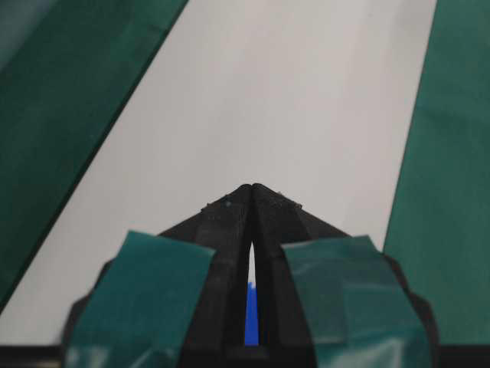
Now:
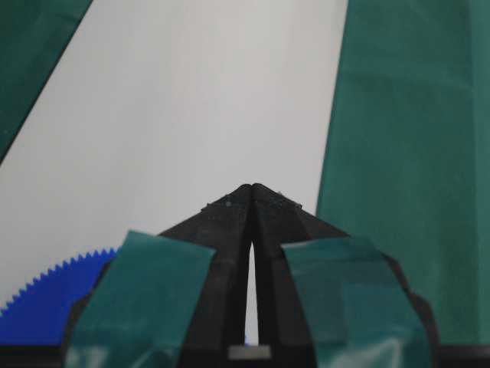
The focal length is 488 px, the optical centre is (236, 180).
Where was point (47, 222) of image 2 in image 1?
[127, 229]
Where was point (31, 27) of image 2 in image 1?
[120, 35]
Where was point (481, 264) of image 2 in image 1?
out of view
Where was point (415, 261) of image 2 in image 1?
[477, 306]
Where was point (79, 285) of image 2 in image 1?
hidden
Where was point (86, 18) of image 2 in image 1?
[172, 32]
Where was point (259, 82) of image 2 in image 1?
[336, 110]
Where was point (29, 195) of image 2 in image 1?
[111, 200]
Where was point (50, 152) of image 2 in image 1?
[133, 161]
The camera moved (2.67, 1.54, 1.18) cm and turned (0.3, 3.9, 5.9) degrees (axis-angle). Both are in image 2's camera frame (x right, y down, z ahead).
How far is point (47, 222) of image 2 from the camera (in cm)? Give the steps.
In image 1: (127, 229)
Lens distortion: small
With the camera's turn undone = (127, 229) rotated by (-0.3, -3.9, -5.9) degrees = (97, 245)
Parallax in x = 97 - 47 = 50 px
Pixels from centre = 97 - 236 = -139 px
Depth = (focal length * move right - pixels from centre * move ahead) / parallax = (488 * 2.67 - (-139) * 1.18) / 50 = (1302.96 - (-164.02)) / 50 = 1466.98 / 50 = 29.3 cm
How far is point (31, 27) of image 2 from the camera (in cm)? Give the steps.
In image 1: (120, 35)
Lens distortion: small
With the camera's turn undone = (120, 35) rotated by (-0.3, -3.9, -5.9) degrees = (70, 50)
Parallax in x = 70 - 31 = 39 px
Pixels from centre = 70 - 236 = -166 px
Depth = (focal length * move right - pixels from centre * move ahead) / parallax = (488 * 2.67 - (-166) * 1.18) / 39 = (1302.96 - (-195.88)) / 39 = 1498.84 / 39 = 38.4 cm
